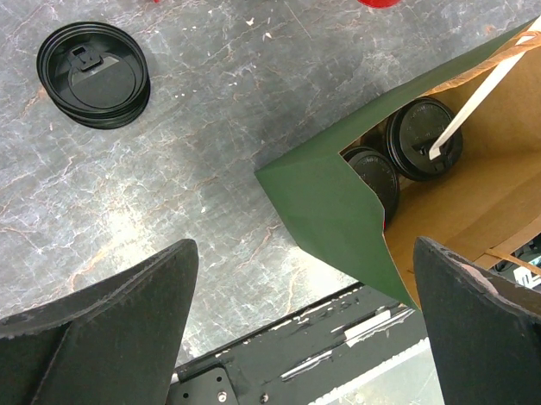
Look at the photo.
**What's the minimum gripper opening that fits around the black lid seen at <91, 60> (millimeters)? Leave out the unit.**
91

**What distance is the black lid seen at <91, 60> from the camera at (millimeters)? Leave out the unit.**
353

